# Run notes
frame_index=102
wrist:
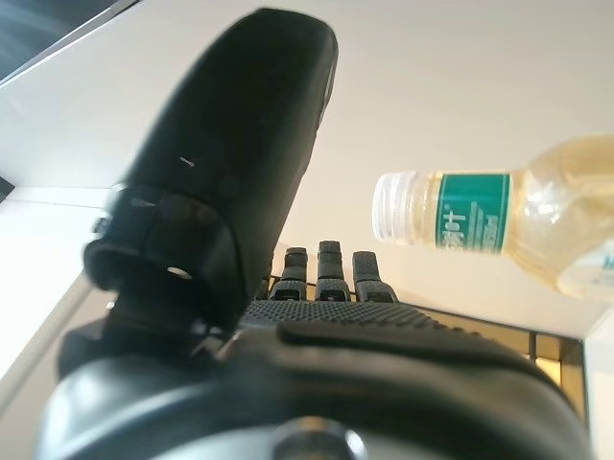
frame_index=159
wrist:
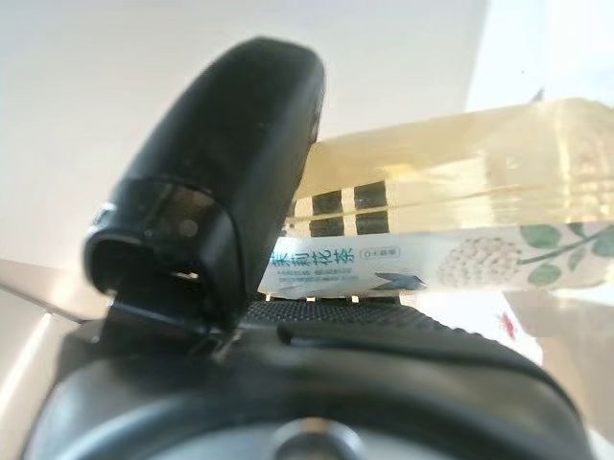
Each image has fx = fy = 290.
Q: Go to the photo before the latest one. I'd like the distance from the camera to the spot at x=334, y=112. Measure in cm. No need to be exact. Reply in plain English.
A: About 27cm.
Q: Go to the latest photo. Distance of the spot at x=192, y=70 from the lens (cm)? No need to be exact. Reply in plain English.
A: About 21cm from the camera.
